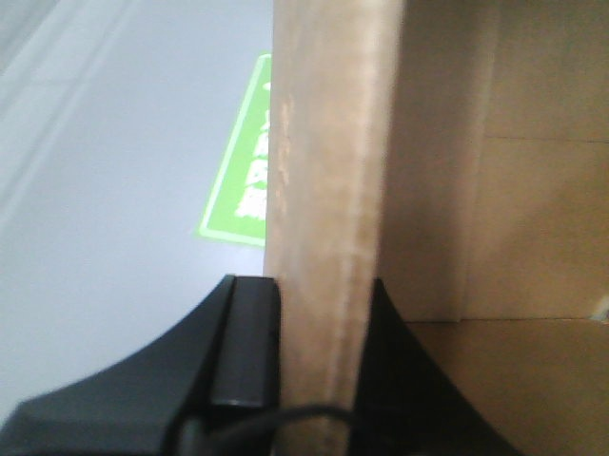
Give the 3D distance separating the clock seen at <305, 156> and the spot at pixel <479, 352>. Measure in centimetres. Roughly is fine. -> no clock in this image
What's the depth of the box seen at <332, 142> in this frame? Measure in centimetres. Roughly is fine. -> 8
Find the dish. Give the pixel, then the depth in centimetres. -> not visible
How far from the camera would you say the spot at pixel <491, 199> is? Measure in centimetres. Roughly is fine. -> 32
